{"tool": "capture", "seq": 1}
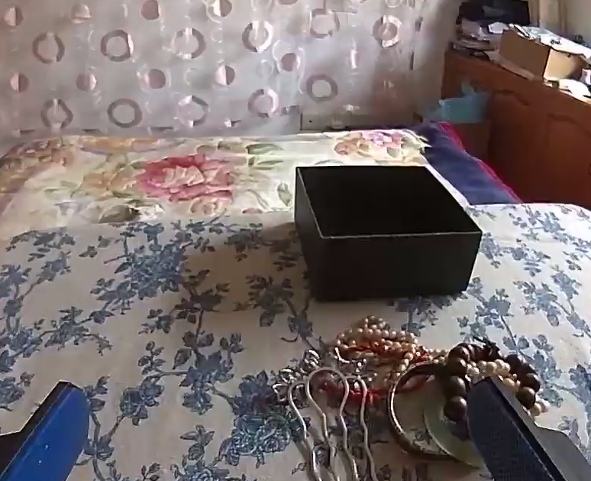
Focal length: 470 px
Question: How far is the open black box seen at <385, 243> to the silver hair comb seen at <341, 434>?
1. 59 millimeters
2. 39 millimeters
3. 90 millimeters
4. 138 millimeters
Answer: 4

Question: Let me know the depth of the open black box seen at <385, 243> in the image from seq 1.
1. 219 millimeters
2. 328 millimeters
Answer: 2

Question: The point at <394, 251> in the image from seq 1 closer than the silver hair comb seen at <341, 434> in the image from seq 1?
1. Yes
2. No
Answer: 2

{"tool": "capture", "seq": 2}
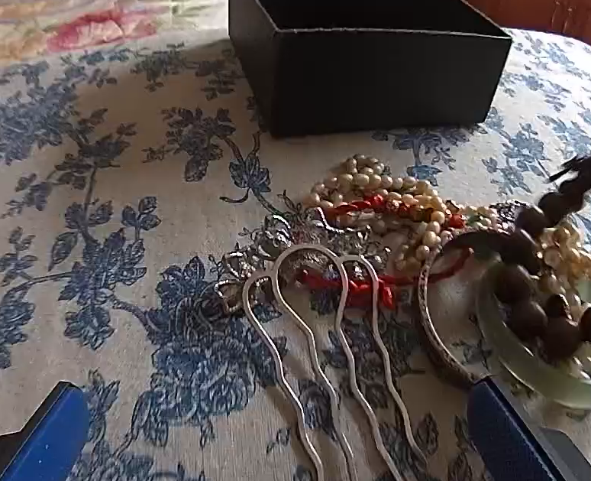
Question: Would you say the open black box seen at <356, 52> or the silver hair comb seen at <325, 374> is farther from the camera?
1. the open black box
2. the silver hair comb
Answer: 1

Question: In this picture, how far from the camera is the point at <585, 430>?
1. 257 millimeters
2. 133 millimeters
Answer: 2

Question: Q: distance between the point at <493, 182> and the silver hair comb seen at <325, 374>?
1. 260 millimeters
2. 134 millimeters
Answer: 2

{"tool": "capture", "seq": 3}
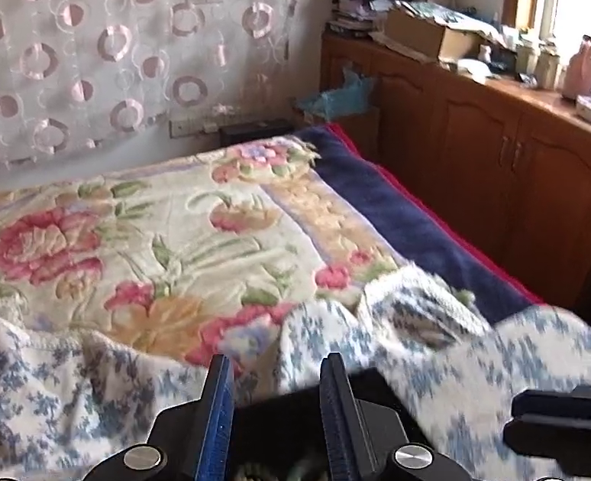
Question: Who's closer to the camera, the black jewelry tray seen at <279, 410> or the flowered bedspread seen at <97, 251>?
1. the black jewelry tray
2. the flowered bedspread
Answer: 1

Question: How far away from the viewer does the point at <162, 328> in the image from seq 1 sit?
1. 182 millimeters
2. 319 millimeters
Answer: 2

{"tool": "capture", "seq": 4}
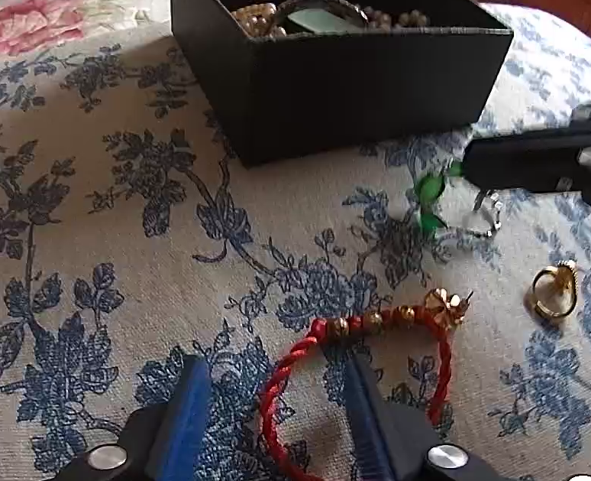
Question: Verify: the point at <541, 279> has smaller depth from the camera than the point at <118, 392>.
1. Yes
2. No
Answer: 2

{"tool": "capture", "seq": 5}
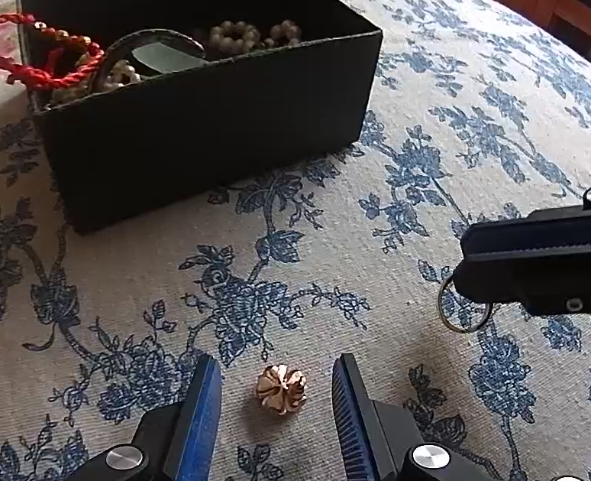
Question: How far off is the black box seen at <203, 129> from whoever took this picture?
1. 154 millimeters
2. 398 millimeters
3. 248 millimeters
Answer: 1

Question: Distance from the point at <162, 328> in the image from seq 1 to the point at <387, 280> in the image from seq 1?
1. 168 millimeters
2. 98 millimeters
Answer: 1

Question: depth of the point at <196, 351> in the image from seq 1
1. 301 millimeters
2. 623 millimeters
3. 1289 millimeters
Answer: 1

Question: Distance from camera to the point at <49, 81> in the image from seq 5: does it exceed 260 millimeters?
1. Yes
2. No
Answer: 2

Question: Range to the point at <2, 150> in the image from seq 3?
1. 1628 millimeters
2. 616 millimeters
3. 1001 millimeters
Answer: 1

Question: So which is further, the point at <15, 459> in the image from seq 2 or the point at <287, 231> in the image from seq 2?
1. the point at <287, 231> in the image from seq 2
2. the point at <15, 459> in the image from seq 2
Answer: 1

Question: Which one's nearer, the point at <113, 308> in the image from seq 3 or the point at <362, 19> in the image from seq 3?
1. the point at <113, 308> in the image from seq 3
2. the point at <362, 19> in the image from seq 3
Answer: 1

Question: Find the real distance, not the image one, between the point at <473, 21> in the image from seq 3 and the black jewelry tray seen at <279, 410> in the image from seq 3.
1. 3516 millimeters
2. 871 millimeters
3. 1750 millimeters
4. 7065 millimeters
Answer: 3

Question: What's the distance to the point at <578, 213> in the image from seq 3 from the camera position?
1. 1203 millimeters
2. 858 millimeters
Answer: 1

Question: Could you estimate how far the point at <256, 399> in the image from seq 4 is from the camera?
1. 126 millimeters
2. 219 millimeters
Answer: 1

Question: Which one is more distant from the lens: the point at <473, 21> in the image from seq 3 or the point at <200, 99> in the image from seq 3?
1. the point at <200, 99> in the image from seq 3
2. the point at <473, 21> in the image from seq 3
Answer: 1

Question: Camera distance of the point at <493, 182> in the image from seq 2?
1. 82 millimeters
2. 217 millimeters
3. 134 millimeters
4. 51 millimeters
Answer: 2

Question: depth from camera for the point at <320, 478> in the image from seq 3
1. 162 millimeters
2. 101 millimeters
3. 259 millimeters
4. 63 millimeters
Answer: 3

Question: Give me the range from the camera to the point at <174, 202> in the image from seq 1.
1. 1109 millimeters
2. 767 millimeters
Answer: 1

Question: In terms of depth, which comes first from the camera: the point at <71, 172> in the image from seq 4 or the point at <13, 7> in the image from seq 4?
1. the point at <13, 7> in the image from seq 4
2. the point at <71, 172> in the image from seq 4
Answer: 2

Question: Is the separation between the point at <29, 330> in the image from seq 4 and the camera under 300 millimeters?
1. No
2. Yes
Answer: 2

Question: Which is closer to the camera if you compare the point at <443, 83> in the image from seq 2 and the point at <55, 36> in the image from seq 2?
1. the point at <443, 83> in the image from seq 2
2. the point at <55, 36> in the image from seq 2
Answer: 1

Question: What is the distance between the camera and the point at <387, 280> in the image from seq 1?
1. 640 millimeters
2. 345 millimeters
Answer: 2

